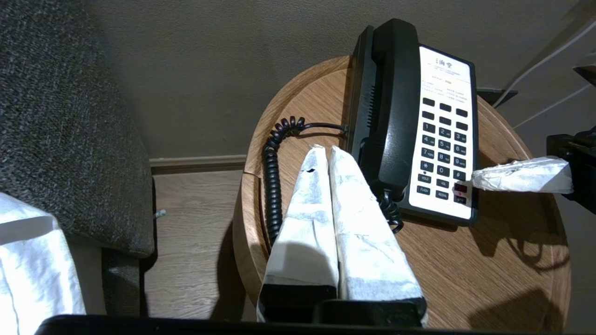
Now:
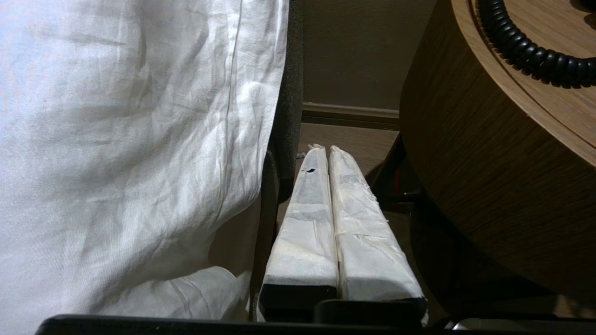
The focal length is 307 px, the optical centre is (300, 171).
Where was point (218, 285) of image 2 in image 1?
out of view
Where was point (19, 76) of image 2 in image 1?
out of view
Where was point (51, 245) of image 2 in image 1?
out of view
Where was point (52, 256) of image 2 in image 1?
out of view
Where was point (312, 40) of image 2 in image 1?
[146, 121]
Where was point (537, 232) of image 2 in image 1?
out of view
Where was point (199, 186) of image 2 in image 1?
out of view
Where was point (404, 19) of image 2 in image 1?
[236, 103]
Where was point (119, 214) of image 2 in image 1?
out of view
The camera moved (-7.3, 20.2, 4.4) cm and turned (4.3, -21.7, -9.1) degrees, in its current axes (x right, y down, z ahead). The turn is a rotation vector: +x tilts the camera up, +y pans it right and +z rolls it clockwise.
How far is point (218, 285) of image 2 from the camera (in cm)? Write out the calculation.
Same point in image 1: out of view, so can't triangulate
Depth ≈ 22.1 cm
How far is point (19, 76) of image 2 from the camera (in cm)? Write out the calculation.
Same point in image 1: out of view, so can't triangulate
Depth ≈ 12.5 cm
